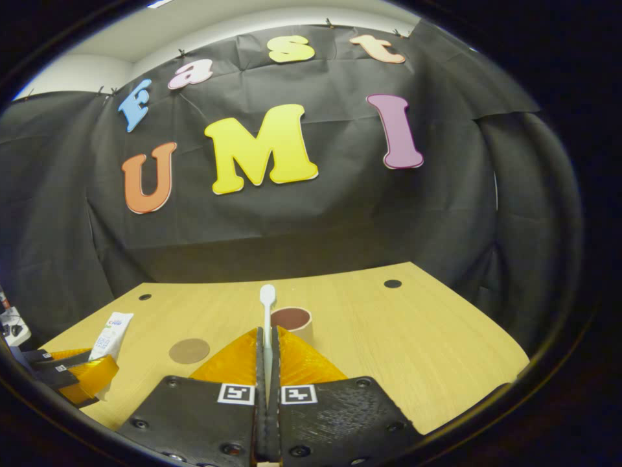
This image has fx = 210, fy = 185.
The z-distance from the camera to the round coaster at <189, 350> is 0.306 meters.
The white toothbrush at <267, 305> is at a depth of 0.155 meters.
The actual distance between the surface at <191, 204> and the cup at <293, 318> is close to 0.569 meters.
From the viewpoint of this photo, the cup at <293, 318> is 0.328 meters away.
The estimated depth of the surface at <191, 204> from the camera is 0.634 meters.
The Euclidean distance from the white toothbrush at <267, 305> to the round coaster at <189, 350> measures 0.328 meters.
